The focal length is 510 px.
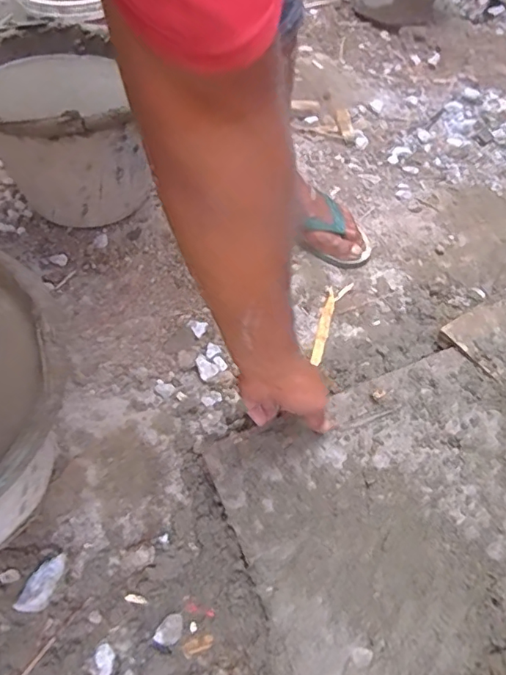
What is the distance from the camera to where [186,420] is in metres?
0.622

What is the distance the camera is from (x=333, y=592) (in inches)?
19.13

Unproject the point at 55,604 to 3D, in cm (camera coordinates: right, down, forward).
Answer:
(-18.7, 25.3, 49.0)

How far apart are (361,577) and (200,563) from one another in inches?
6.44

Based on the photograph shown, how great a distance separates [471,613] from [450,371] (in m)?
0.276

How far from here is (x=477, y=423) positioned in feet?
1.955

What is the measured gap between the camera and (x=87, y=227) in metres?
0.793

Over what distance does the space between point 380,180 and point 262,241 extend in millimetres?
708

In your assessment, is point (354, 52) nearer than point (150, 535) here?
No

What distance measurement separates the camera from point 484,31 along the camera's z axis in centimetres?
134.9

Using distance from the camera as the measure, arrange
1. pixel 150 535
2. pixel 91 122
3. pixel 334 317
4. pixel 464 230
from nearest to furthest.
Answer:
pixel 150 535 → pixel 91 122 → pixel 334 317 → pixel 464 230

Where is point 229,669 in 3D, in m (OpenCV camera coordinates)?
(-0.021, 0.306, 0.469)

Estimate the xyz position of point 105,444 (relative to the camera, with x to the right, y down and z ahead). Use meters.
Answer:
(-0.168, 0.122, 0.588)

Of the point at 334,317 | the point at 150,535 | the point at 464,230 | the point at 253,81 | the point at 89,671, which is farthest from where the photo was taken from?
the point at 464,230

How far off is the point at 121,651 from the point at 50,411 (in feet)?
0.844

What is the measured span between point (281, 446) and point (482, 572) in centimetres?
23.9

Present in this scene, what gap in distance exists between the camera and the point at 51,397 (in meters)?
0.388

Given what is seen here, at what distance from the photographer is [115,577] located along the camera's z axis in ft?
1.690

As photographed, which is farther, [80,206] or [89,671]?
[80,206]

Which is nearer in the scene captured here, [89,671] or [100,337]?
[89,671]

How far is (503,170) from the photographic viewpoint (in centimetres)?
102.6

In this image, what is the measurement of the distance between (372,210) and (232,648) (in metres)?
0.723

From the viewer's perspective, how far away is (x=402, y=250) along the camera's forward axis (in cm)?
84.2
